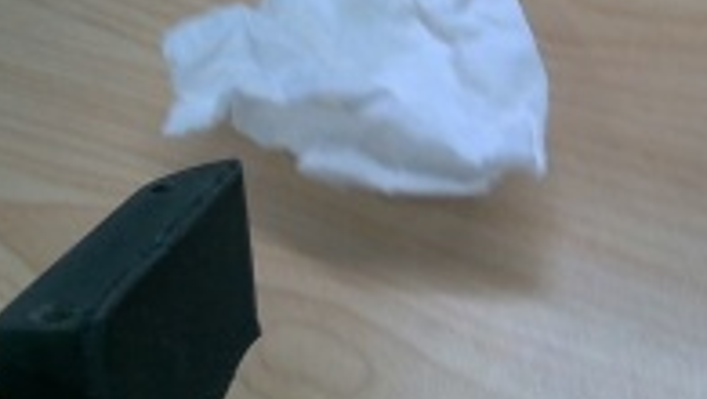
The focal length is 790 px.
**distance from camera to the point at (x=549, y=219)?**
16.3 cm.

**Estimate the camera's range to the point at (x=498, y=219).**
16.5 cm.

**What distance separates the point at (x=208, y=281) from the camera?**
It's roughly 8.7 cm from the lens.

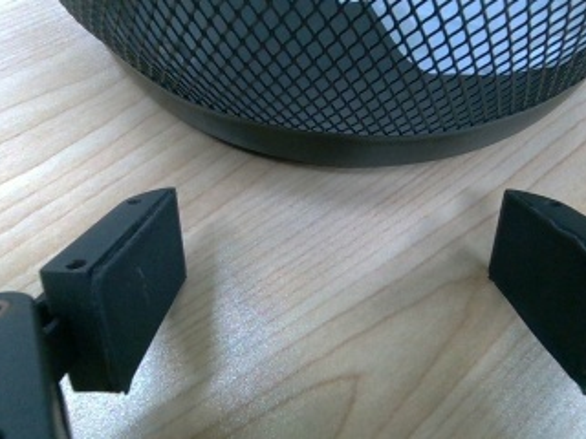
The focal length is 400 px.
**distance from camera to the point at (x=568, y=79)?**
9.5 cm.

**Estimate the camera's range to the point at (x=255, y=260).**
10.5 cm.

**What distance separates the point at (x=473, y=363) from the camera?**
It's roughly 9.2 cm from the lens.

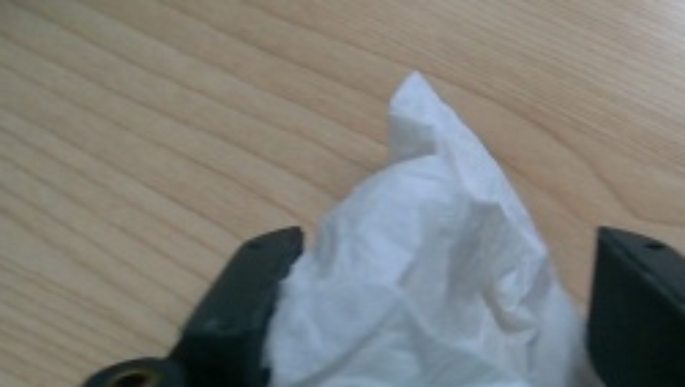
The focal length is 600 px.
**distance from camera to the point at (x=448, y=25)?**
15.2 cm.

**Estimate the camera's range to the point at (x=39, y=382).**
10.8 cm.

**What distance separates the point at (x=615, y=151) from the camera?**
It's roughly 13.0 cm from the lens.

